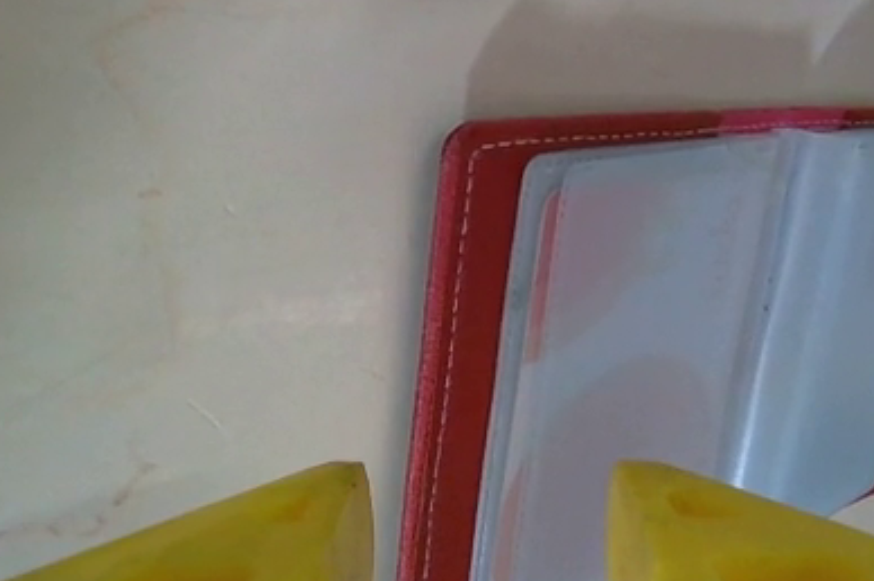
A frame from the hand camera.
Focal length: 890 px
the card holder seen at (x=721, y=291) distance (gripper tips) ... 0.081 metres
